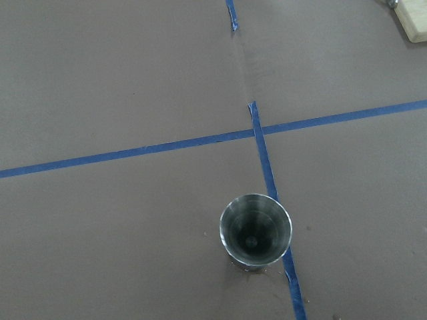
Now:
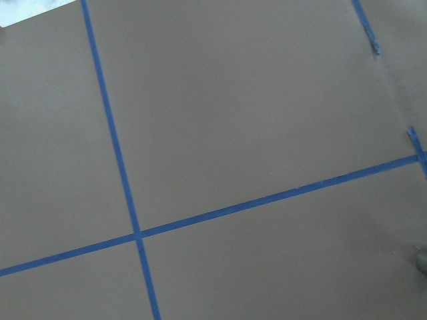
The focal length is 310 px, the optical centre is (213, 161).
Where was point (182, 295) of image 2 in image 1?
out of view
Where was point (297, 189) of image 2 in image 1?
[118, 150]
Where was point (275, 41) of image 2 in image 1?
[140, 11]
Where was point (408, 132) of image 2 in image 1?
[249, 106]
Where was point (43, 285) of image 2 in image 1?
out of view
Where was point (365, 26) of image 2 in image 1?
[230, 7]
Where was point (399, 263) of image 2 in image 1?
[208, 247]
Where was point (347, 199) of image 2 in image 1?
[169, 166]
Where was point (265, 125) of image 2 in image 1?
[105, 83]
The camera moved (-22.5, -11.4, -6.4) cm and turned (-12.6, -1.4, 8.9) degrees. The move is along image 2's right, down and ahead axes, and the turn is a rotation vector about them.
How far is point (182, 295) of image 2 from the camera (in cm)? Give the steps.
Match in image 1: out of view, so can't triangulate
Estimated depth ≈ 42.6 cm
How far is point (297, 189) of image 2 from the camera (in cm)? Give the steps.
Match in image 1: (118, 150)
Lens distortion: small
Corrected for the turn = (118, 150) rotated by (12.6, 1.4, -8.9) degrees = (118, 96)
Parallax in x = 118 − 297 = -179 px
Pixels from centre = 118 − 213 = -95 px
Depth = (focal length × move right − pixels from centre × move ahead) / parallax = (310 × (-22.5) − (-95) × (-6.4)) / (-179) = (-6975 − 608) / (-179) = -7583 / (-179) = 42.4 cm
